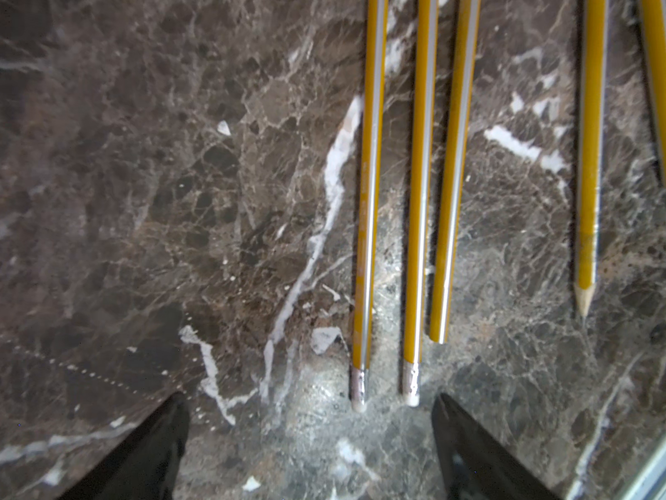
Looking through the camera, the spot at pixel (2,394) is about ten centimetres away.
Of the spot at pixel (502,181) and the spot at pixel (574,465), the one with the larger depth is the spot at pixel (574,465).
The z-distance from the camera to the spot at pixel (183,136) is ten centimetres.
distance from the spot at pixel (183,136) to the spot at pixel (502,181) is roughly thirteen centimetres
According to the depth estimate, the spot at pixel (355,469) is thirteen centimetres from the camera.
